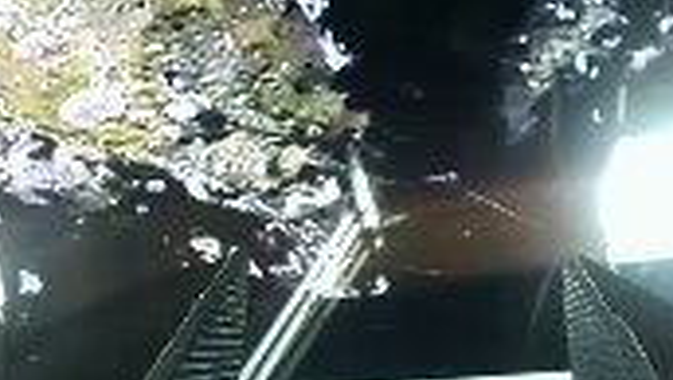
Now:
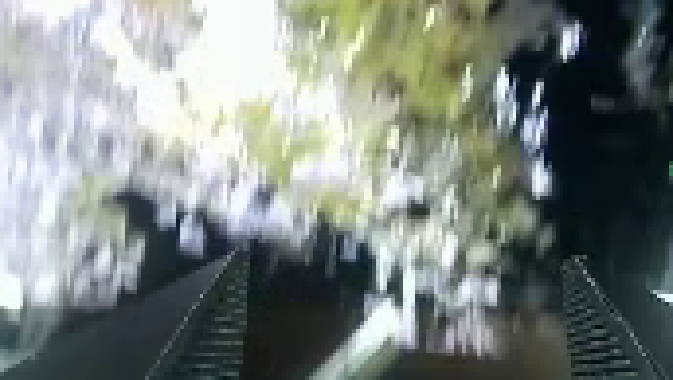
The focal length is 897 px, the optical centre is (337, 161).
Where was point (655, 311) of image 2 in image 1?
on the gripper
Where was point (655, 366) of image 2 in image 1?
on the gripper
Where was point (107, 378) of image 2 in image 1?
on the gripper
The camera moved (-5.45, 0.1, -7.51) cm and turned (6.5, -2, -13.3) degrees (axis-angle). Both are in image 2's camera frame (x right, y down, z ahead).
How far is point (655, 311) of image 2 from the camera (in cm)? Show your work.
Match in image 1: it moves with the camera, so can't triangulate
Estimated depth ≈ 14.8 cm
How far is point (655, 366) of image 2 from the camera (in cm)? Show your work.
Match in image 1: it moves with the camera, so can't triangulate
Estimated depth ≈ 14.0 cm
